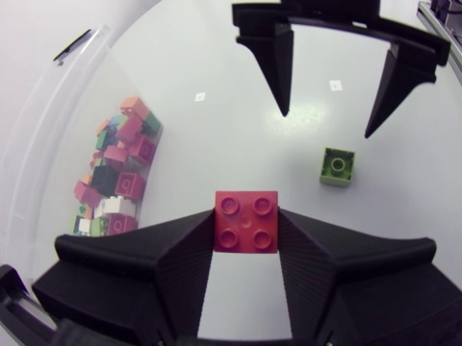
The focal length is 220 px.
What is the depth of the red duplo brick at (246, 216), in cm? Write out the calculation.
True size ≈ 3.0 cm
Endpoints: (246, 191), (246, 252)
Size in the image = 252 - 191 = 61 px
Depth = focal length · true size / size in the image = 220 · 3.0 / 61 = 10.8 cm
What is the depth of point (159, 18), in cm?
54.5
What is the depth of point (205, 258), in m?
0.084
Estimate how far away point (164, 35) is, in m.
0.467
